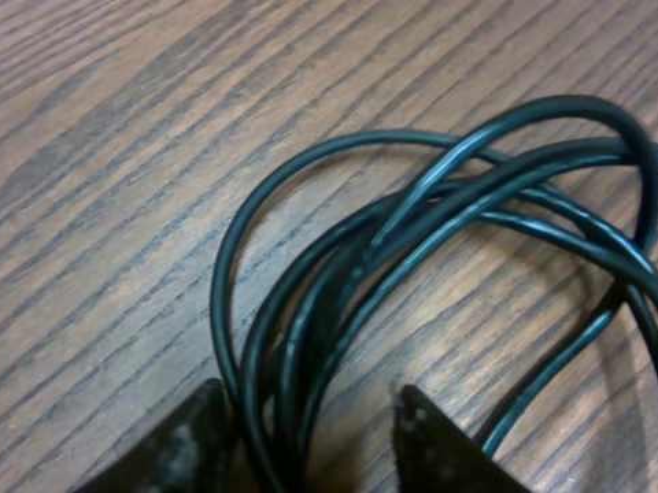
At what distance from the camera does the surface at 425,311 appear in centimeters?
12.0
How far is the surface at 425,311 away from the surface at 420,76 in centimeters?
7.7
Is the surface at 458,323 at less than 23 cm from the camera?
Yes
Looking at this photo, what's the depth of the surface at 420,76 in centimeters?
14.5
